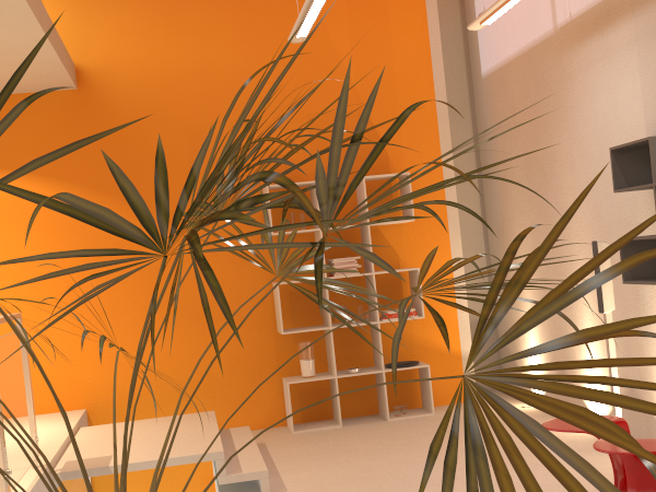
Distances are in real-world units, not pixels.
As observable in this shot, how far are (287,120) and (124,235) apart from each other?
20.5 ft

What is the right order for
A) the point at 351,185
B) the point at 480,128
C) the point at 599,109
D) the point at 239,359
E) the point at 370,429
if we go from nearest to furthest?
1. the point at 351,185
2. the point at 599,109
3. the point at 370,429
4. the point at 239,359
5. the point at 480,128

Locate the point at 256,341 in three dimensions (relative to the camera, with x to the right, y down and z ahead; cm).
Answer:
(-60, 80, 810)

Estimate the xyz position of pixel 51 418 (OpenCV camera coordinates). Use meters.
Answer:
(-2.16, 1.35, 7.56)

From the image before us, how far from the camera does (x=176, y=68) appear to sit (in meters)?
8.06

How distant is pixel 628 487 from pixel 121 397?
15.3ft

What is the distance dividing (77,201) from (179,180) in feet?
21.1

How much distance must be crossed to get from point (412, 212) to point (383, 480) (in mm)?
2693

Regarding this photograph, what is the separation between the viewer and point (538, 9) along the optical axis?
7.09 metres

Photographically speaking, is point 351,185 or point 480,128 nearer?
point 351,185

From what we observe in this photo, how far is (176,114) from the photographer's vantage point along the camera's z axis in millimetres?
8050

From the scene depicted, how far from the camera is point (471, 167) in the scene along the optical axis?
29.3 ft

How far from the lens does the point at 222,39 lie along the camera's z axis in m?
8.13

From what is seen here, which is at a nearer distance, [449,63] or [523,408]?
[523,408]

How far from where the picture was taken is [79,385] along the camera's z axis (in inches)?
310

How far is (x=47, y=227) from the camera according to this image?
7.87 meters

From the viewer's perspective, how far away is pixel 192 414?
730 centimetres

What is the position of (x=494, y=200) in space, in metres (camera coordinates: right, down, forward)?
(1.46, -0.40, 8.47)

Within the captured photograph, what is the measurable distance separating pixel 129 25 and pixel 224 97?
3.17 ft

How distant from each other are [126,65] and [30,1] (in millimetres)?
2499

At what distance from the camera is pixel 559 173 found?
7.00m

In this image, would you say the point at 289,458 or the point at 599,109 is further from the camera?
the point at 289,458

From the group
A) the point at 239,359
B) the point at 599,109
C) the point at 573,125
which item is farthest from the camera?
the point at 239,359
